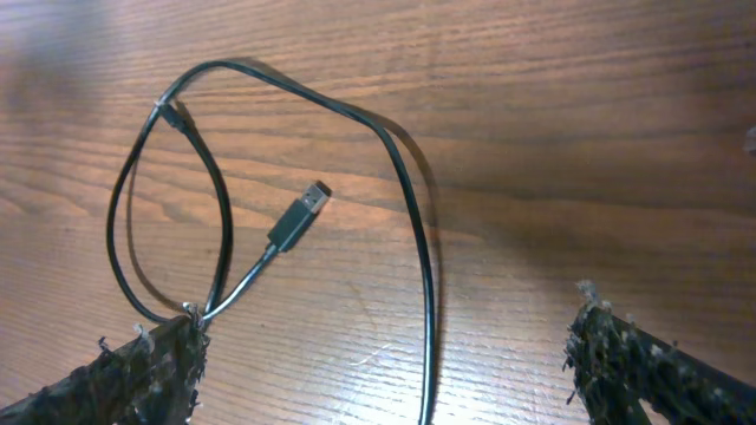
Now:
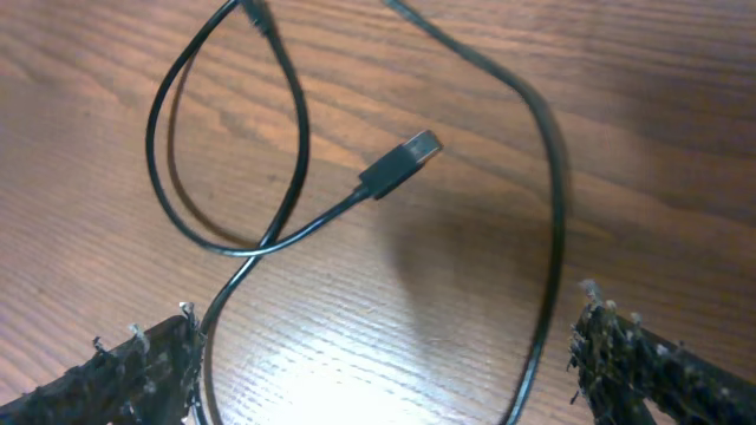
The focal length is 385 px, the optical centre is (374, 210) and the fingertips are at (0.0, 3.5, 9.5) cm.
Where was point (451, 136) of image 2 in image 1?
[338, 182]
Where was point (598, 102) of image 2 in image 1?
[447, 121]
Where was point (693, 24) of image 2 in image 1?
[511, 35]
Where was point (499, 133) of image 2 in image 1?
[373, 170]
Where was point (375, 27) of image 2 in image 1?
[265, 102]
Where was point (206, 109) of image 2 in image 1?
[151, 204]
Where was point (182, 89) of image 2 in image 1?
[132, 192]
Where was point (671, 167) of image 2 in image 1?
[515, 164]
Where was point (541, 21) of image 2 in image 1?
[391, 63]
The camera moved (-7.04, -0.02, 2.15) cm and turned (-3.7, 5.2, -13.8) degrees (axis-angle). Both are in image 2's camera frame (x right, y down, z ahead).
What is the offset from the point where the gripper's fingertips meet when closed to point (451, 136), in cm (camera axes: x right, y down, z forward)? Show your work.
In image 1: (338, 182)
Lens distortion: small
Corrected for the turn = (338, 182) rotated by (3.7, -5.2, 13.8) degrees = (313, 144)
Disparity in x = 313 - 451 = -138 px
Pixels from centre = 313 - 374 = -61 px
Depth = (focal length * move right - pixels from centre * move ahead) / disparity = (385 * (-7.04) - (-61) * 2.15) / (-138) = (-2710.4 - (-131.15)) / (-138) = -2579.25 / (-138) = 18.7 cm
Right of the camera = (x - centre x) * depth / focal length = (451 - 374) * 18.7 / 385 = 3.7 cm
Down from the camera = (y - centre y) * depth / focal length = (136 - 210) * 18.7 / 385 = -3.6 cm
Offset = (right, down, depth) - fingertips = (3.7, -3.6, 18.7) - (0.0, 3.5, 9.5) = (3.7, -7.1, 9.2) cm
If I closed now, would that point be between the fingertips? no
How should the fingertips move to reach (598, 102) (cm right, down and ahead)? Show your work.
In image 1: (447, 121)
Lens distortion: small
Corrected for the turn = (447, 121) rotated by (3.7, -5.2, 13.8) degrees = (434, 112)
Disparity in x = 434 - 598 = -164 px
Pixels from centre = 434 - 374 = 60 px
Depth = (focal length * move right - pixels from centre * move ahead) / disparity = (385 * (-7.04) - 60 * 2.15) / (-164) = (-2710.4 - 129) / (-164) = -2839.4 / (-164) = 17.3 cm
Right of the camera ≈ 10.2 cm
Down from the camera ≈ -5.0 cm
Offset = (right, down, depth) - fingertips = (10.2, -5.0, 17.3) - (0.0, 3.5, 9.5) = (10.2, -8.5, 7.8) cm
If I closed now, would that point be between the fingertips? no
